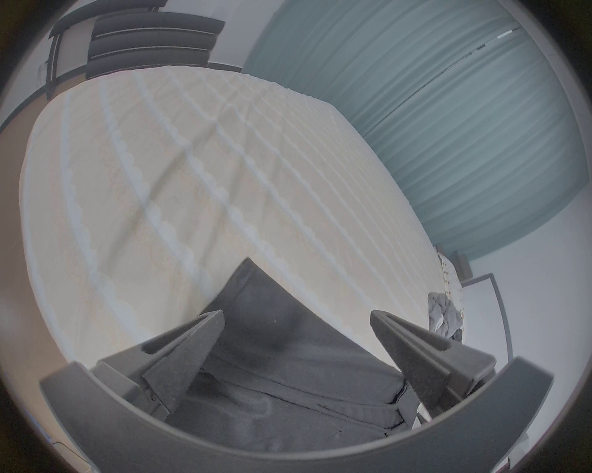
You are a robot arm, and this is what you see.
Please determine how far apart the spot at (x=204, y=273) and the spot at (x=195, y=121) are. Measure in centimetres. About 23.2 cm apart.
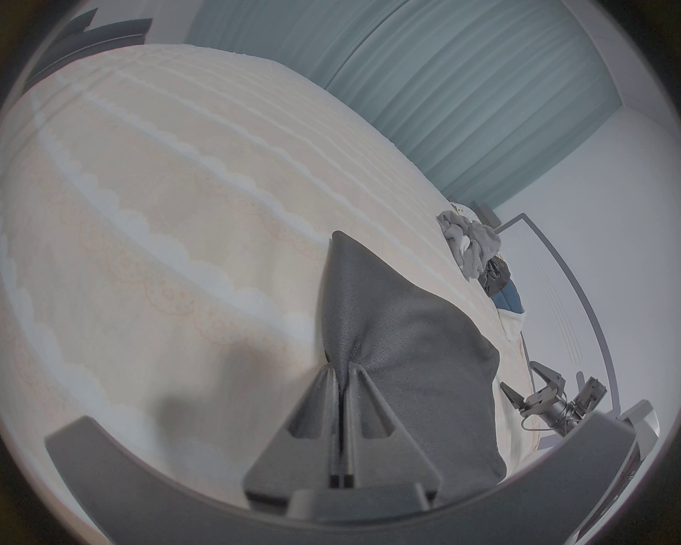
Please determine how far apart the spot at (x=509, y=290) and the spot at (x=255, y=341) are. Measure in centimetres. About 77.3 cm apart.
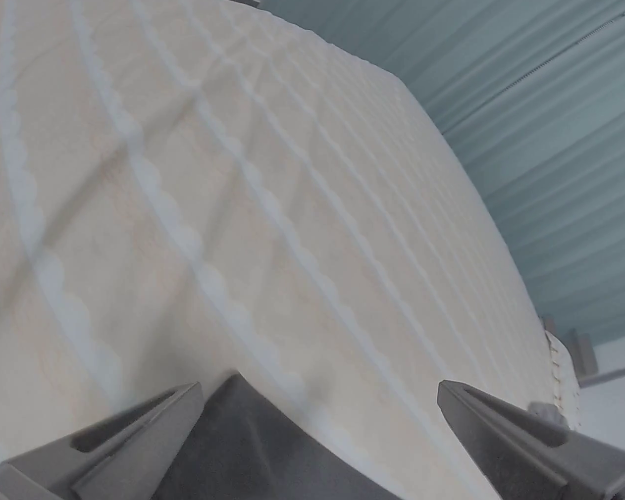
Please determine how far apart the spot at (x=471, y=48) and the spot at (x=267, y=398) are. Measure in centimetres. About 159.0 cm apart.
